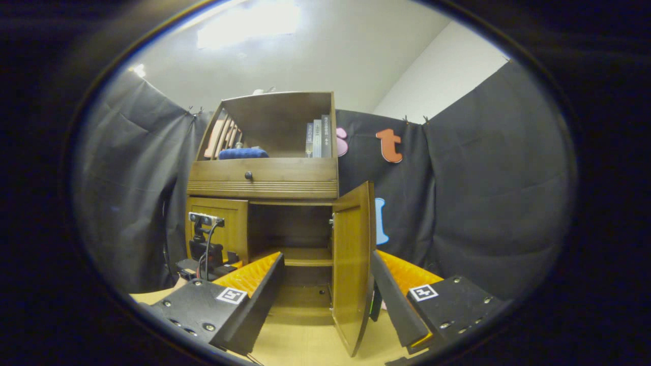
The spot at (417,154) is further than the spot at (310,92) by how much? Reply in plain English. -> 0.346m farther.
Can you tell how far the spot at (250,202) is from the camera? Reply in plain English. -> Looks like 0.440m.
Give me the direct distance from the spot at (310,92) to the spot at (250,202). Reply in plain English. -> Somewhere around 0.580m.
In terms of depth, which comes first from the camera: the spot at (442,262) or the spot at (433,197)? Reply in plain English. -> The spot at (442,262).
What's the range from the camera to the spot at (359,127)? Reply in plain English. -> 1.009m.
